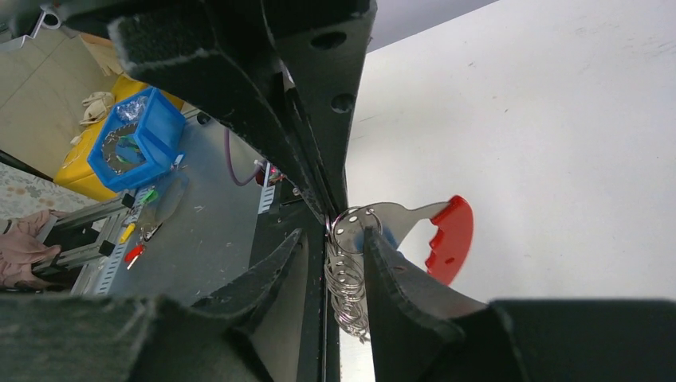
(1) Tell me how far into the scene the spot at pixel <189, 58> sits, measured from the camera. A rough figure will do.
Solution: 0.07 m.
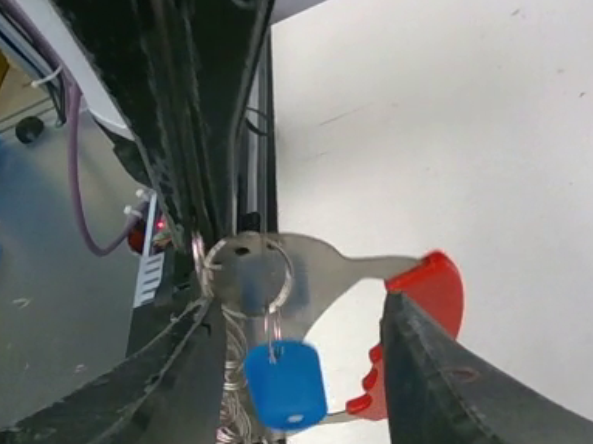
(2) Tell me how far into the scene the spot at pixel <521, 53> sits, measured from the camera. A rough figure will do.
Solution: 0.58 m.
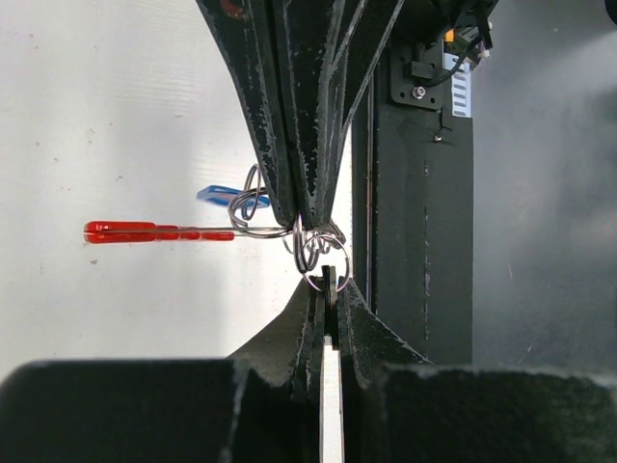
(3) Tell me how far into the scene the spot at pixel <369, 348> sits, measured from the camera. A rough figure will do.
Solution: 0.08 m.
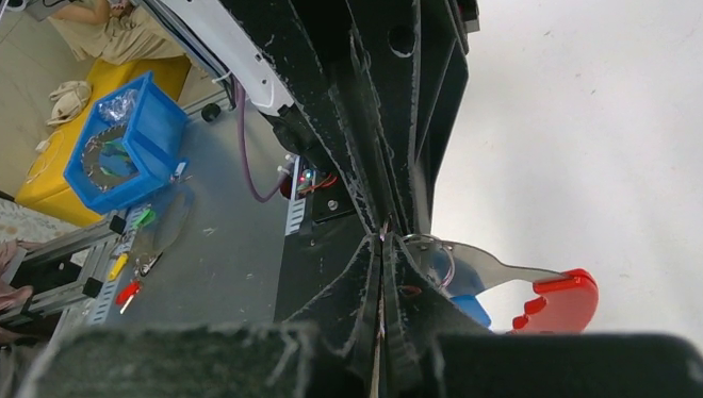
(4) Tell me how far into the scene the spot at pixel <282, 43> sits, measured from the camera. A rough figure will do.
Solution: 0.14 m.
